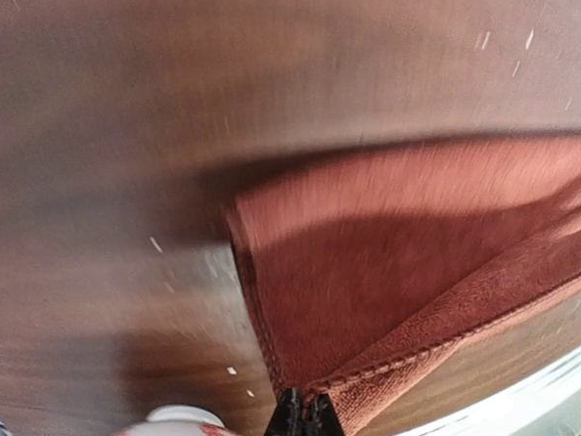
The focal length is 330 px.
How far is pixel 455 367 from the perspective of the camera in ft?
0.660

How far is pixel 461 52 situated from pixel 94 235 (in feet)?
0.582

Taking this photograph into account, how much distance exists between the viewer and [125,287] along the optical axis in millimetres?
132

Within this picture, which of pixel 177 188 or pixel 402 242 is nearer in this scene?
pixel 177 188

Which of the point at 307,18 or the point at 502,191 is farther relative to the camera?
the point at 502,191

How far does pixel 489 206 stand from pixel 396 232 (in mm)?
57

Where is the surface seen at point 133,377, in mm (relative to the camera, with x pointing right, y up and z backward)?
(-86, -86, -151)

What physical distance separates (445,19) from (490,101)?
0.046m

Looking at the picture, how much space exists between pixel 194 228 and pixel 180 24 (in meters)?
0.079

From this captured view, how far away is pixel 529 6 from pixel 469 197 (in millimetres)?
113

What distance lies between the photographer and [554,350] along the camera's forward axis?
0.788ft

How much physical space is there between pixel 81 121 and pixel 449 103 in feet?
0.500

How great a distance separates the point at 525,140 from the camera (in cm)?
14.4

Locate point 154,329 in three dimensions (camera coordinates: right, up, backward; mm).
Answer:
(-66, -53, -142)

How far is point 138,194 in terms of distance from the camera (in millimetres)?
119

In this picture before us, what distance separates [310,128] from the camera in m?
0.123

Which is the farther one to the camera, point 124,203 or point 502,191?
point 502,191

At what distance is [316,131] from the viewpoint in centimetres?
12.4

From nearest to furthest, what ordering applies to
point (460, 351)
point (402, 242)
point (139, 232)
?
point (139, 232)
point (402, 242)
point (460, 351)

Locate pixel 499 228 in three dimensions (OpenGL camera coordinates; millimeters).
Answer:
(113, -5, -154)

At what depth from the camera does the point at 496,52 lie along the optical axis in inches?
4.87

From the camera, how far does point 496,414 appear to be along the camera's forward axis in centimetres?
25.7

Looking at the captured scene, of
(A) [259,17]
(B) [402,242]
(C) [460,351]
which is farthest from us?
(C) [460,351]
